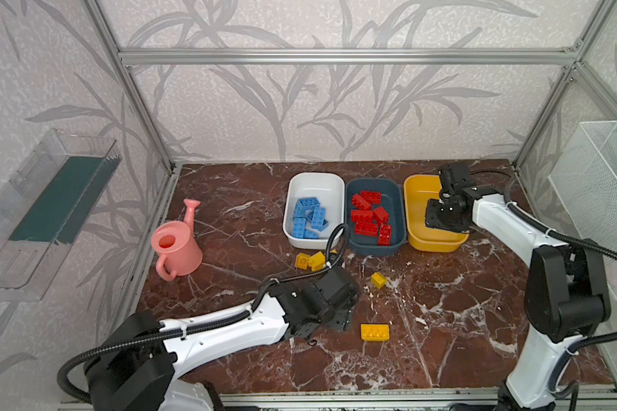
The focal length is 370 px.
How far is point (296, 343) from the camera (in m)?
0.86
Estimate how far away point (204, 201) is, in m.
1.14
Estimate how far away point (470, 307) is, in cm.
92.0
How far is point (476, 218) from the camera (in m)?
0.69
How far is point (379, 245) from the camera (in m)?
1.02
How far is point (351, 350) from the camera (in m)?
0.85
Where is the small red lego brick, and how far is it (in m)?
(380, 215), 1.061 m
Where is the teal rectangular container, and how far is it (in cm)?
(392, 192), 109.1 cm
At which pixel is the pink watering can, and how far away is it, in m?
(181, 255), 0.891 m
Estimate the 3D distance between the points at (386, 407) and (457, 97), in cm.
84.2
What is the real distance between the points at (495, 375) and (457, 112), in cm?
72.6
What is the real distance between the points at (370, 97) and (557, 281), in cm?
73.6
